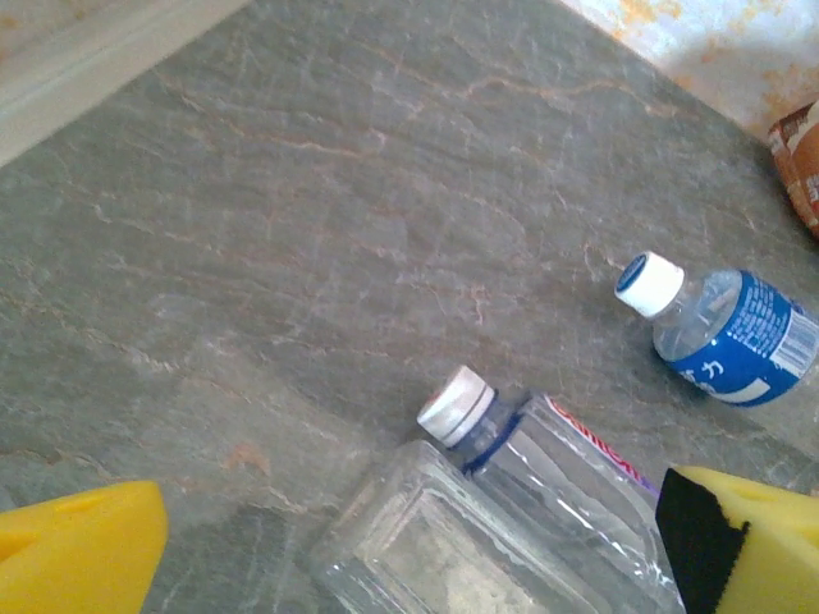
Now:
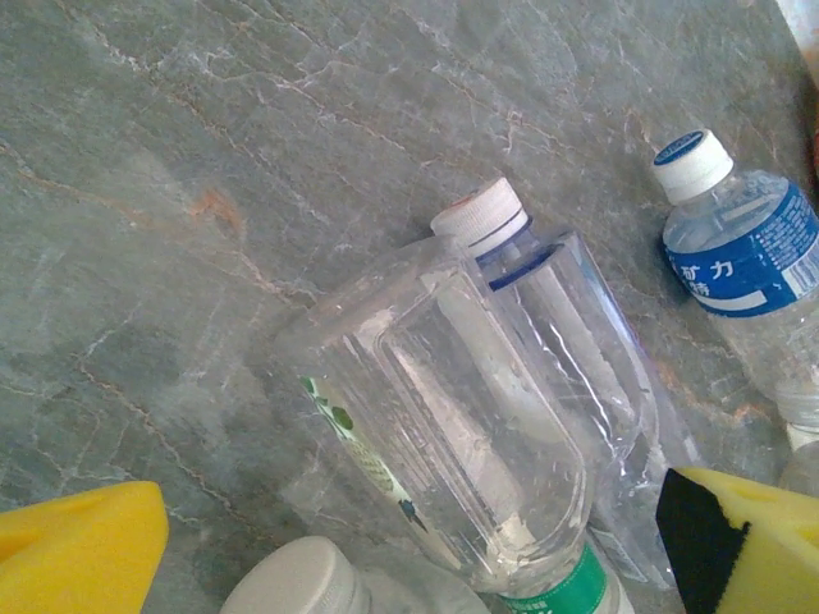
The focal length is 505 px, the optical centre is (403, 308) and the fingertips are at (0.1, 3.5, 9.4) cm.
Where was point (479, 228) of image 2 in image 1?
[453, 417]
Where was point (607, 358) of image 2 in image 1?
[600, 500]
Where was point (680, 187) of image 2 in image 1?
[645, 305]
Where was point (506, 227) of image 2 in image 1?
[476, 407]
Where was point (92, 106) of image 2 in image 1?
[144, 409]
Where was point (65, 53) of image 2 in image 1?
[122, 376]
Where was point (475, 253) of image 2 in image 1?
[457, 438]
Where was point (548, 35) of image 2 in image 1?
[490, 214]
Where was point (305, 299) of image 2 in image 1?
[329, 511]
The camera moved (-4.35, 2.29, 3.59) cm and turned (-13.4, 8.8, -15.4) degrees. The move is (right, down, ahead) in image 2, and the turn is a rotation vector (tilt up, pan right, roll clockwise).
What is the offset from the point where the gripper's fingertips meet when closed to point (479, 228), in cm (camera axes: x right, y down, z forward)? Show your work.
Same point in image 1: (453, 417)
Lens distortion: small
Corrected for the turn = (453, 417) rotated by (13.4, -8.8, 15.4) degrees = (361, 297)
Shift in x = 361 - 479 = -118 px
Pixels from centre = 361 - 403 = -42 px
Depth = (focal length * move right - pixels from centre * move ahead) / shift = (505 * (-4.35) - (-42) * 3.59) / (-118) = (-2196.75 - (-150.78)) / (-118) = -2045.97 / (-118) = 17.3 cm
Right of the camera = (x - centre x) * depth / focal length = (479 - 403) * 17.3 / 505 = 2.6 cm
Down from the camera = (y - centre y) * depth / focal length = (228 - 308) * 17.3 / 505 = -2.7 cm
Offset = (right, down, depth) - fingertips = (2.6, -2.7, 17.3) - (0.1, 3.5, 9.4) = (2.5, -6.2, 7.9) cm
Between the fingers? no
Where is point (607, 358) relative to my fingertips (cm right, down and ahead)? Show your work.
Same point in image 1: (600, 500)
Lens distortion: small
Corrected for the turn = (600, 500) rotated by (13.4, -8.8, 15.4) degrees = (470, 400)
Shift in x = 470 - 607 = -137 px
Pixels from centre = 470 - 403 = 67 px
Depth = (focal length * move right - pixels from centre * move ahead) / shift = (505 * (-4.35) - 67 * 3.59) / (-137) = (-2196.75 - 240.53) / (-137) = -2437.28 / (-137) = 17.8 cm
Right of the camera = (x - centre x) * depth / focal length = (607 - 403) * 17.8 / 505 = 7.2 cm
Down from the camera = (y - centre y) * depth / focal length = (358 - 308) * 17.8 / 505 = 1.8 cm
Offset = (right, down, depth) - fingertips = (7.2, 1.8, 17.8) - (0.1, 3.5, 9.4) = (7.1, -1.7, 8.4) cm
Between the fingers? no
